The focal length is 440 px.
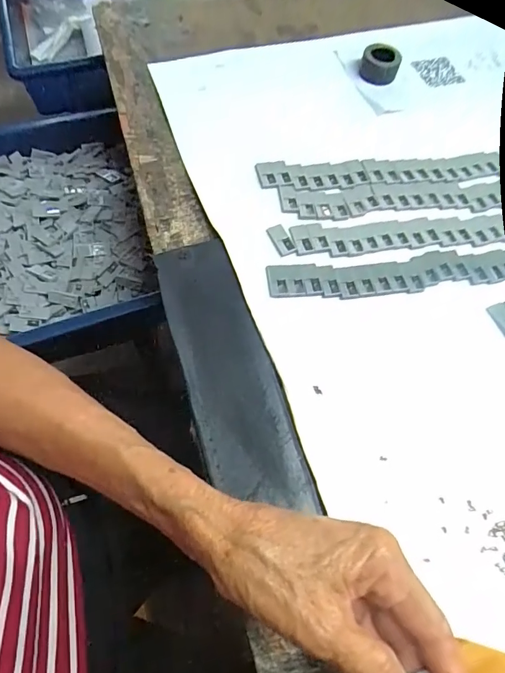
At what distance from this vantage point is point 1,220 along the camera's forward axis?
0.483m

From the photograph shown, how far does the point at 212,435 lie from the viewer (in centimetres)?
26.8

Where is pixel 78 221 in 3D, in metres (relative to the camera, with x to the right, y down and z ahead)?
(-0.196, -0.130, 0.493)

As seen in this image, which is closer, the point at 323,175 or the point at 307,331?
the point at 307,331

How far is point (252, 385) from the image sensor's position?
0.285 metres

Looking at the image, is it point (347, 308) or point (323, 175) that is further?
point (323, 175)

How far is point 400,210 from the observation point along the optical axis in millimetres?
374

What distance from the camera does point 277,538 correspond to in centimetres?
18.3

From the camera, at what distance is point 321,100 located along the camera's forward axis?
1.612 ft

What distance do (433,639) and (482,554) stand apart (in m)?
0.095

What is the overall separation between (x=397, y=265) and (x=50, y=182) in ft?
1.411

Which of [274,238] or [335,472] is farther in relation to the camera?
[274,238]

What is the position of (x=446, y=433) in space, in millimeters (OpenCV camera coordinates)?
(130, 65, 294)

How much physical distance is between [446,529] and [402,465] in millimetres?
43

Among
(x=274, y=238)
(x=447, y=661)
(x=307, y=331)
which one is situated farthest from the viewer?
(x=274, y=238)

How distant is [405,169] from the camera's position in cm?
39.1

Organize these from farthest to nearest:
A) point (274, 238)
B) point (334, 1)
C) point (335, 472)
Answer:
point (334, 1) > point (274, 238) > point (335, 472)

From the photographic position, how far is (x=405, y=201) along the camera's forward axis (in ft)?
1.241

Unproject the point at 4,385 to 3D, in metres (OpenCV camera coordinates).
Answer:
(-0.135, 0.027, 0.238)

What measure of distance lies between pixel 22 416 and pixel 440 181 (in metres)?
0.375

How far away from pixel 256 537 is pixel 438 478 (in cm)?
15.2

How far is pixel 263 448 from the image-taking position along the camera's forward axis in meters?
0.269

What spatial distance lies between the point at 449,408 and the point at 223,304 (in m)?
0.173
